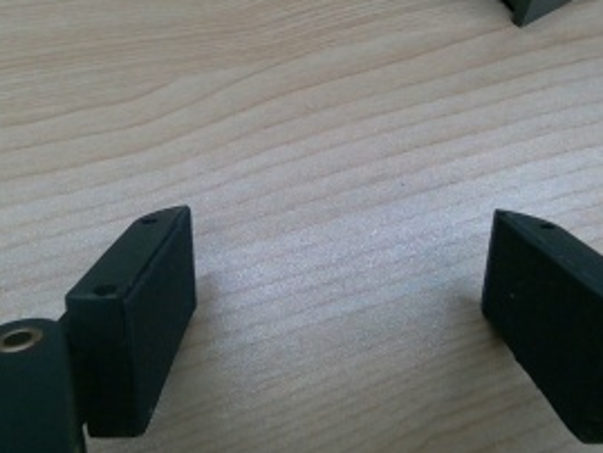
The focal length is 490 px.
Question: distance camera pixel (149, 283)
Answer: Around 7.1 cm.

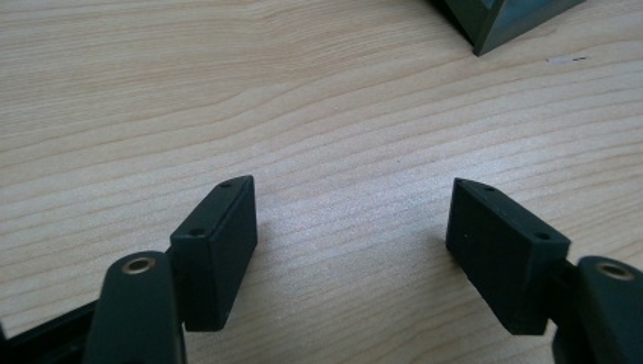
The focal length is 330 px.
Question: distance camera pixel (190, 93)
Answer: Around 14.1 cm.

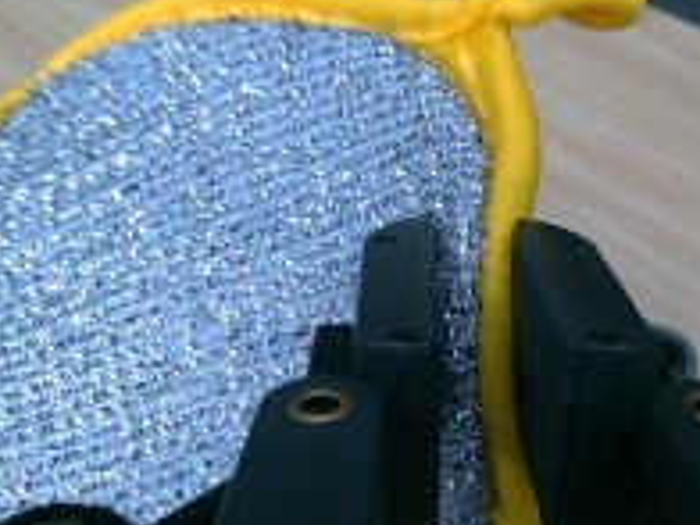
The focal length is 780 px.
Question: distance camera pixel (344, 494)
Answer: Around 6.1 cm.

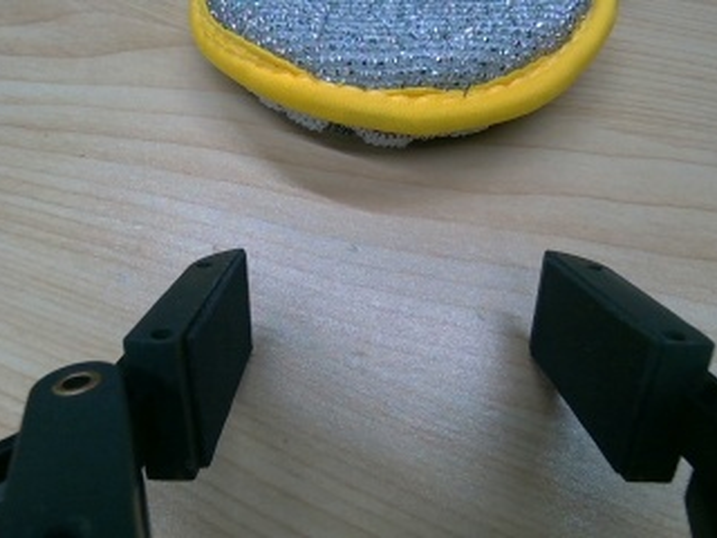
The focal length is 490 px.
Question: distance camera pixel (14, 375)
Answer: Around 10.6 cm.

